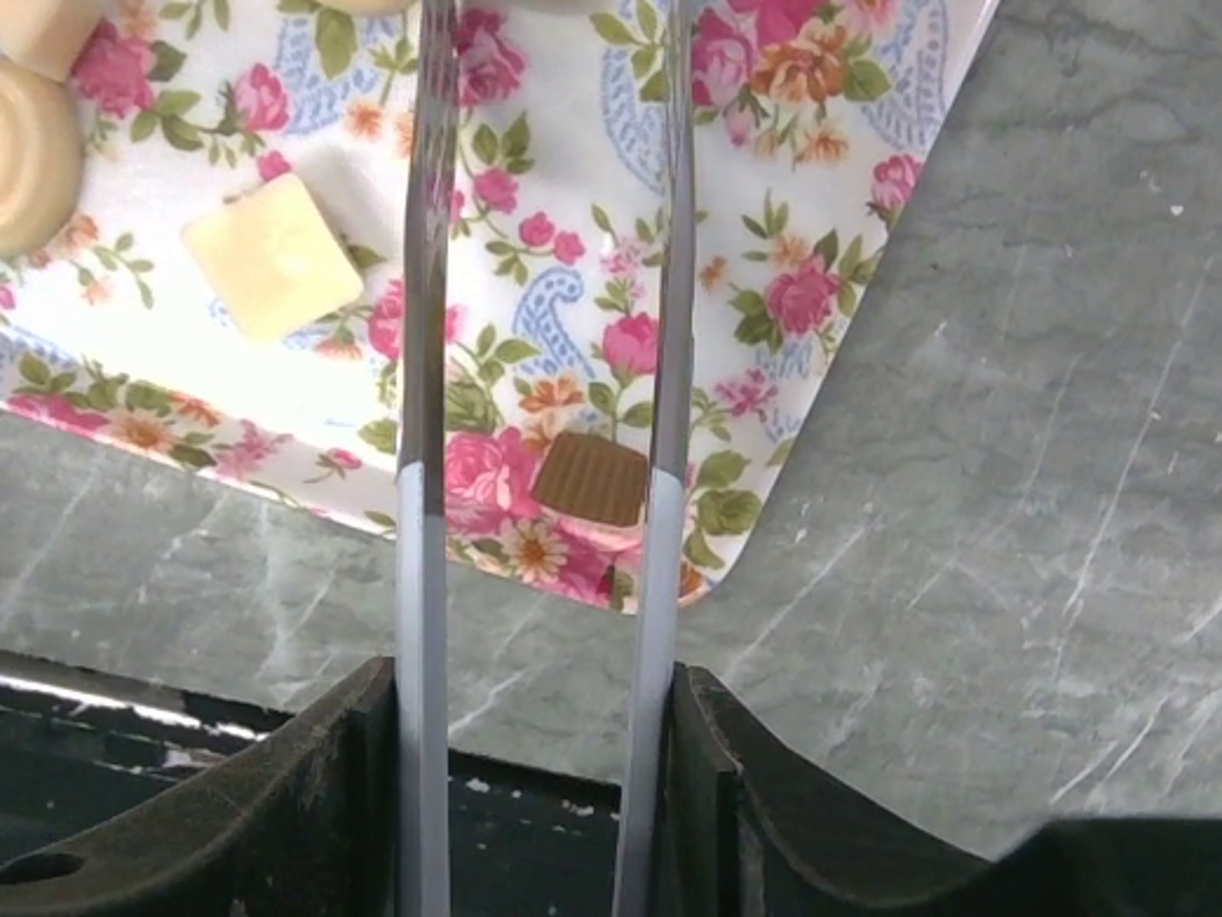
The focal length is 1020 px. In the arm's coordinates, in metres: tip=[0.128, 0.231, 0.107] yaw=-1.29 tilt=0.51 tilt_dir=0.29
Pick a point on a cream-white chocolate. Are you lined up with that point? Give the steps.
Cream-white chocolate: at (266, 252)
Spot straight below the gripper: (556, 512)
Offset right in the picture ≈ -0.057 m
Offset up in the picture ≈ 0.055 m
Picture right, in the arm's axes = (cos(yaw), sin(yaw)) = (cos(-1.29), sin(-1.29)) = (0.277, -0.961)
Picture up, in the arm's axes = (-sin(yaw), cos(yaw)) = (0.961, 0.277)
Move = offset right · picture right + offset up · picture up = -0.057 · (0.277, -0.961) + 0.055 · (0.961, 0.277) = (0.037, 0.070) m
Goal = tip + move = (0.128, 0.231) + (0.037, 0.070) = (0.165, 0.301) m
Length of the move = √(0.037² + 0.070²) = 0.079 m
Lined up (within 0.02 m)? 0.079 ≥ 0.02, so no
